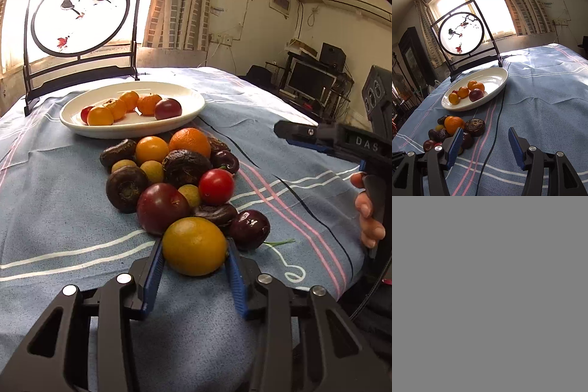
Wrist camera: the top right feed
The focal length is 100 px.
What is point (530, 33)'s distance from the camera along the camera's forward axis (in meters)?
0.789

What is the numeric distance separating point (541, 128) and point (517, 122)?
0.050 m

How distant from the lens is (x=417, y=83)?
5.325 feet

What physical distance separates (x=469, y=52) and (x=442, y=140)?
54.7cm

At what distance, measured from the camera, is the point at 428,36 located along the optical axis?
3.358ft

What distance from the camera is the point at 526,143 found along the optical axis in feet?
0.275

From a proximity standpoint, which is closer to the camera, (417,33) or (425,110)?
(425,110)

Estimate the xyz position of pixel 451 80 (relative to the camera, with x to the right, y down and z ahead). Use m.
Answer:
(-0.260, -0.120, 0.630)

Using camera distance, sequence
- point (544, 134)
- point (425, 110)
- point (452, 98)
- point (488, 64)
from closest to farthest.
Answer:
point (544, 134) → point (452, 98) → point (425, 110) → point (488, 64)

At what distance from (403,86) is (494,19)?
253.4cm

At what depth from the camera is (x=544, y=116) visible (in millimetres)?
155

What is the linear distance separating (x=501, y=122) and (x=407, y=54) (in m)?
2.113

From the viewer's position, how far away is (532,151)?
0.068 meters

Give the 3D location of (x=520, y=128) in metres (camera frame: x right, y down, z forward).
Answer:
(0.053, 0.053, 0.164)

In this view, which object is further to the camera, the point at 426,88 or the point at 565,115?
the point at 426,88

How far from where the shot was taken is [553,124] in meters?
0.137

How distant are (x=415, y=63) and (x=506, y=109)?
1.894 meters

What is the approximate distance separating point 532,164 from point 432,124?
0.325 metres

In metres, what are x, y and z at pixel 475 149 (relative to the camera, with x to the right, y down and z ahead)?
(-0.026, 0.093, 0.163)

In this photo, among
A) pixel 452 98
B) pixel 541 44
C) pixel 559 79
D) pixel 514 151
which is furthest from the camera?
pixel 541 44

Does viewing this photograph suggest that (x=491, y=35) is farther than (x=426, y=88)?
No

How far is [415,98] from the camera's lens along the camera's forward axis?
2033mm

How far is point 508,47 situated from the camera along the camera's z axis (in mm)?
1114
